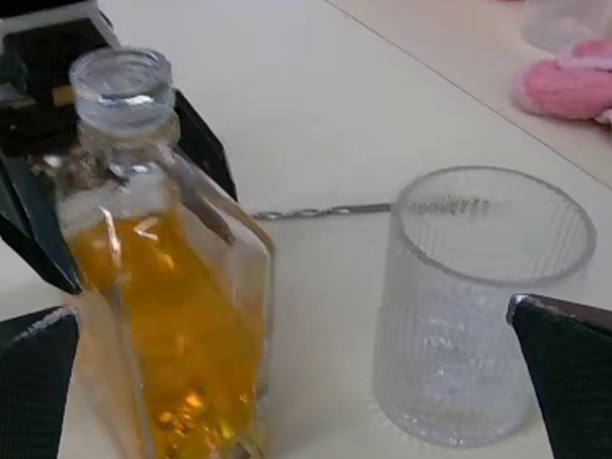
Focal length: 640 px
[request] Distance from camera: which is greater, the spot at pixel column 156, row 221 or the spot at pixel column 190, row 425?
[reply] The spot at pixel column 190, row 425.
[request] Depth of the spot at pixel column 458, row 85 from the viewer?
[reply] ~50.8 cm.
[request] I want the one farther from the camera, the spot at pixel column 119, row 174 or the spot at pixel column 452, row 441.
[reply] The spot at pixel column 452, row 441.
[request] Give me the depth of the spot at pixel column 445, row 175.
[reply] ~25.1 cm.
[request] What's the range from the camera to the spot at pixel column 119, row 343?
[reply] ~18.6 cm.
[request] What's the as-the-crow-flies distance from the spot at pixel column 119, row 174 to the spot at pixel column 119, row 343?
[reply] ~5.1 cm.
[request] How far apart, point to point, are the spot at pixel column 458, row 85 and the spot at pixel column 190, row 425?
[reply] ~37.5 cm.
